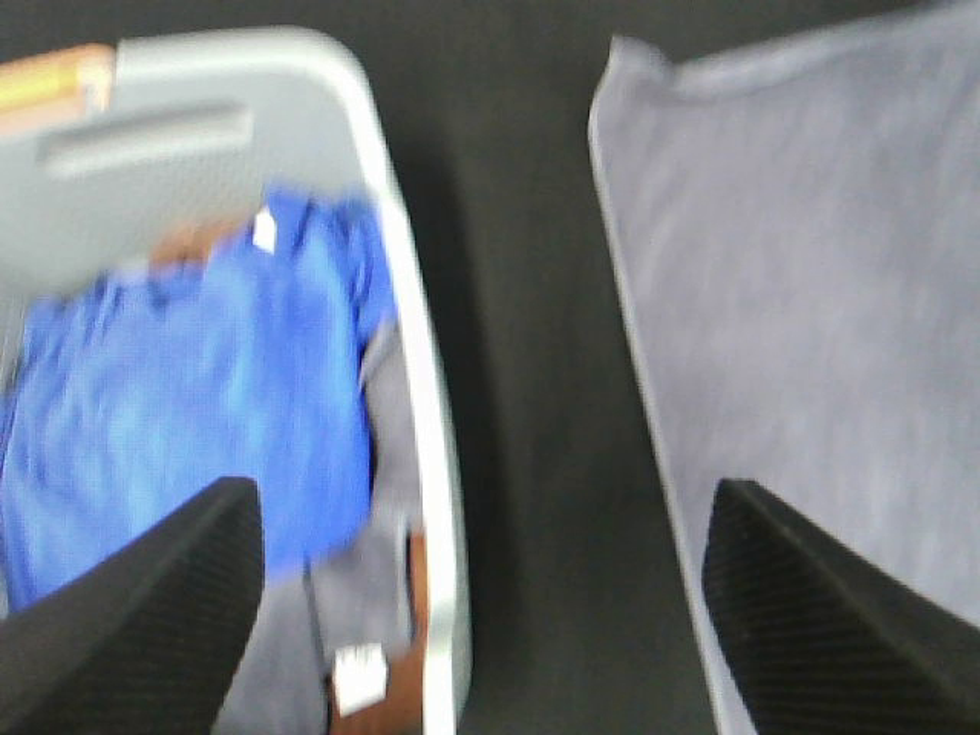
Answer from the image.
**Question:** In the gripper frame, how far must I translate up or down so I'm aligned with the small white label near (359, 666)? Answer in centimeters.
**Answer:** down 22.6 cm

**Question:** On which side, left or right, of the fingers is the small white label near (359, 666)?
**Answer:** left

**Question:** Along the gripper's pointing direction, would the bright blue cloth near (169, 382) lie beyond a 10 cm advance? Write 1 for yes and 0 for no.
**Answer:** 1

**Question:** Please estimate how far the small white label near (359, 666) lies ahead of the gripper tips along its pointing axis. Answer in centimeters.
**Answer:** 20.4 cm

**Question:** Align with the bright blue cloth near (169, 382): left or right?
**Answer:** left

